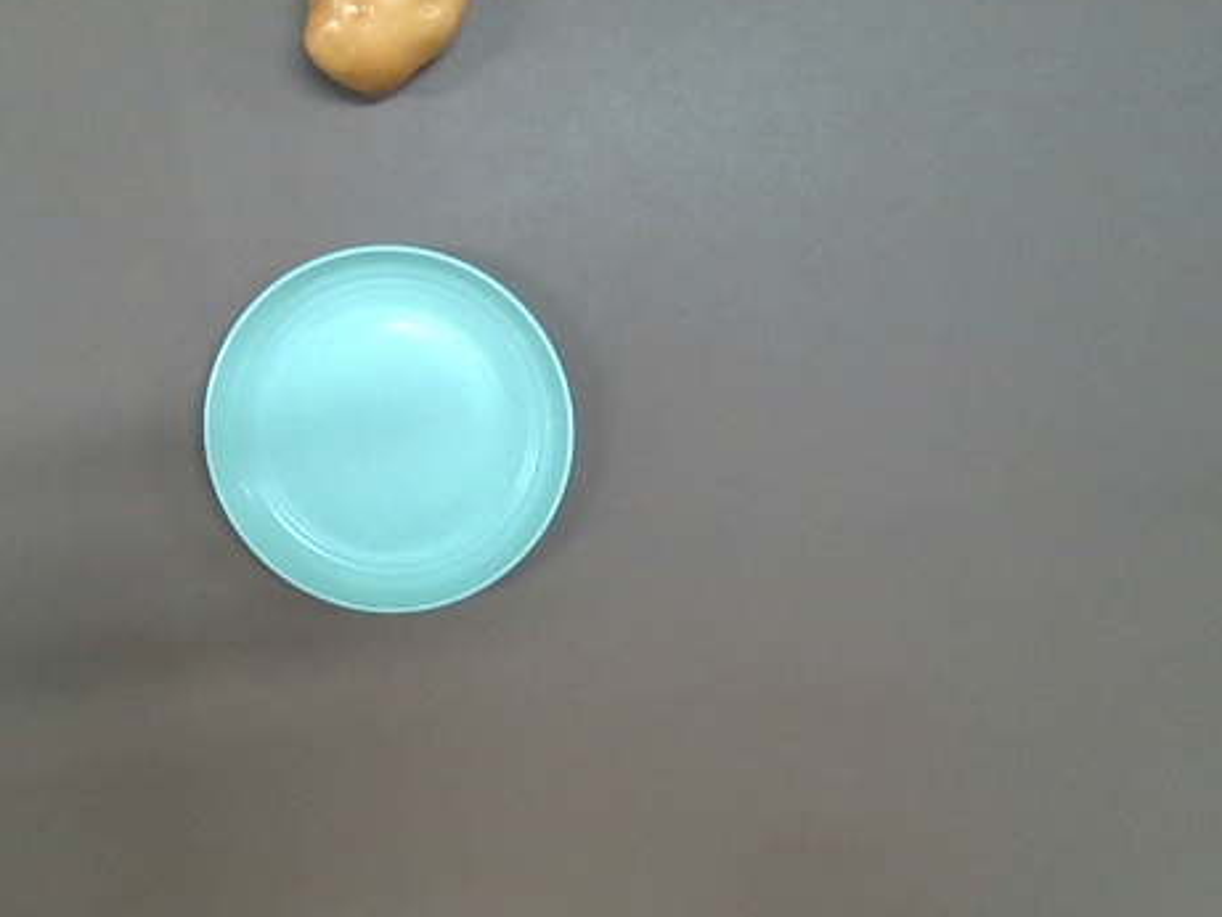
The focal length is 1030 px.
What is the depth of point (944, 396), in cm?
57.1
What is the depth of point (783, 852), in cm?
65.7
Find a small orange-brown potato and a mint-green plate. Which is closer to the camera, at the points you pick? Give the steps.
Small orange-brown potato: pixel (385, 14), depth ~ 46.3 cm
Mint-green plate: pixel (388, 430), depth ~ 56.2 cm
Compare the depths: 46.3 < 56.2
Closer: small orange-brown potato
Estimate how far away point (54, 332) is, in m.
0.550
